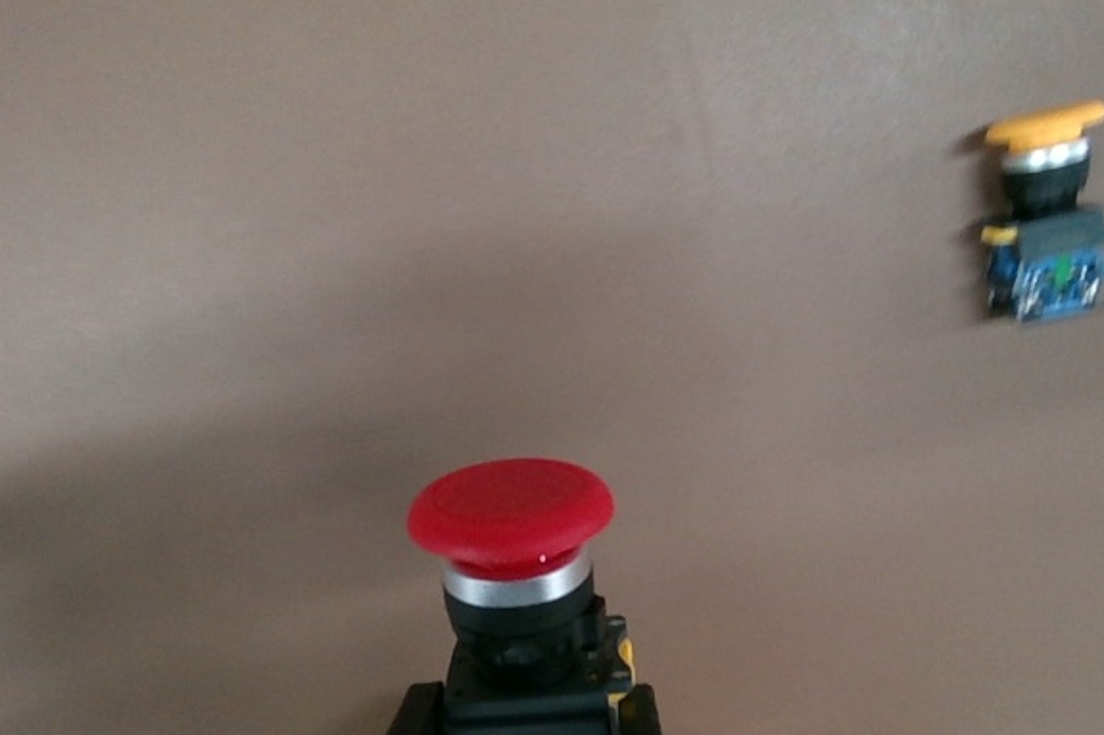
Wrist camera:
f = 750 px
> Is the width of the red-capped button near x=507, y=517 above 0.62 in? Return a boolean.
True
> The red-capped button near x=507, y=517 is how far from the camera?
The depth is 13.2 cm.
